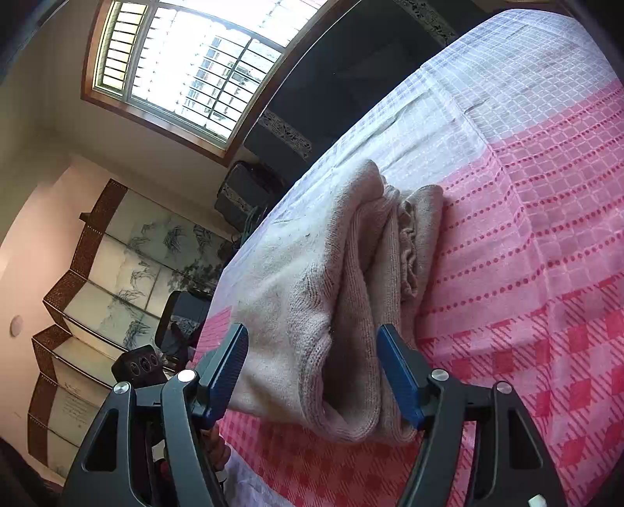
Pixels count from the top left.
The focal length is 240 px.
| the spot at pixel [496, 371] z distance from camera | 0.09m |
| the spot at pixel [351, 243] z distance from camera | 0.15m |
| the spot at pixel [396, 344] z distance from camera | 0.09m |
